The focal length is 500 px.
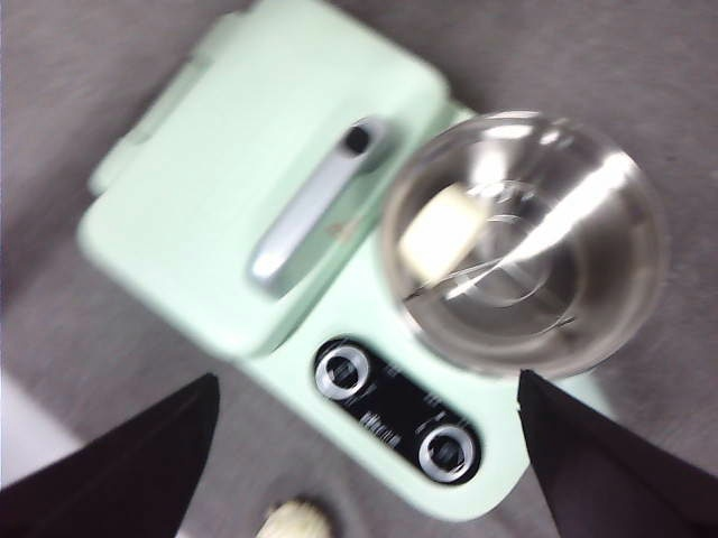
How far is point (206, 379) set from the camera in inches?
4.61

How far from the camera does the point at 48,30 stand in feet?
1.60

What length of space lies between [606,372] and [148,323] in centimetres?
37.8

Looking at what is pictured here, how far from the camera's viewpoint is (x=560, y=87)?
0.44 metres

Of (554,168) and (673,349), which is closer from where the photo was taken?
(554,168)

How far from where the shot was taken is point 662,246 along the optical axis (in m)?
0.27

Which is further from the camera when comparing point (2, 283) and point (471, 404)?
point (2, 283)

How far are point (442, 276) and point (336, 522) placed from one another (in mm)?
223

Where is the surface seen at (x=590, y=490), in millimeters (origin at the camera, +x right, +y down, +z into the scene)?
(39, 39, 89)

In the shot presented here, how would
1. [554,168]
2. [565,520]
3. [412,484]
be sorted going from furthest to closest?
1. [412,484]
2. [554,168]
3. [565,520]

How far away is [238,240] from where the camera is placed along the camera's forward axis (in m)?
0.34

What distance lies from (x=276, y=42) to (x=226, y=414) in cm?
29.2

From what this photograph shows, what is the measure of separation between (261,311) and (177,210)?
0.306ft

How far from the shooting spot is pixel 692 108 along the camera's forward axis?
0.43 m

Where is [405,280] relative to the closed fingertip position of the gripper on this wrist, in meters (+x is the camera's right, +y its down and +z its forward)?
(0.021, -0.022, 0.178)

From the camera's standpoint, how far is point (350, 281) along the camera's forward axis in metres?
0.37

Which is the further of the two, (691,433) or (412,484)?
(691,433)

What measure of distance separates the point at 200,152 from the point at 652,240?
291 mm

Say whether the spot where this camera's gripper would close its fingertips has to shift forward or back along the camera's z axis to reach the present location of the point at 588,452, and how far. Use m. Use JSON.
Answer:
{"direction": "back", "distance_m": 0.034}

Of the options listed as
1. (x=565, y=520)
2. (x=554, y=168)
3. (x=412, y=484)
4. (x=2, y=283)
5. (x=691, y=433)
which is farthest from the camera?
(x=2, y=283)

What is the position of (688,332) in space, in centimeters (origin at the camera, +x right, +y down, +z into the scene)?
(25.3, 5.1, 40.1)

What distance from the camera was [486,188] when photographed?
332mm

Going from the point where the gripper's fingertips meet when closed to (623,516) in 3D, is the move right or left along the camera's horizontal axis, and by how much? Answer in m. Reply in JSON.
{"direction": "right", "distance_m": 0.039}

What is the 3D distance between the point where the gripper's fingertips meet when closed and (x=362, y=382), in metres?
0.23

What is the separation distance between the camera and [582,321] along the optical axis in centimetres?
29.3

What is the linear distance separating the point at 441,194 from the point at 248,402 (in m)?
0.24

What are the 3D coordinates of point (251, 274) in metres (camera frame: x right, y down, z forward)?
(-0.071, 0.004, 0.311)
